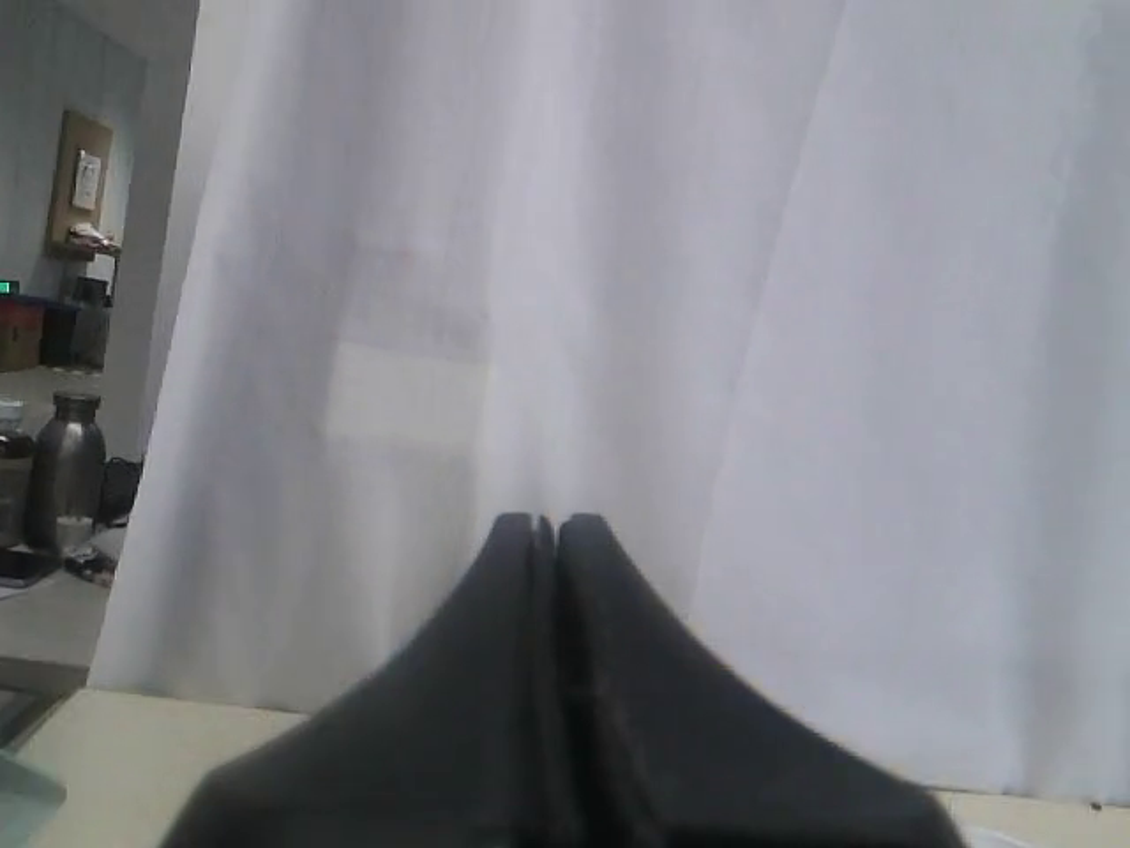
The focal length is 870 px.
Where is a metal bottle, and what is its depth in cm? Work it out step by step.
Position in the image: (64, 490)
Edges: (55, 550), (79, 393)
Apparent size = √((79 − 55)² + (550 − 393)²) = 159 px
Physical size ≈ 17.5 cm
Distance = focal length × physical size / apparent size = 870 × 17.5 / 159 = 95.8 cm
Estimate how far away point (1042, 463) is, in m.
0.732
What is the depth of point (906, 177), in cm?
69.7
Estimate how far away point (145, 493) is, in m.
0.646
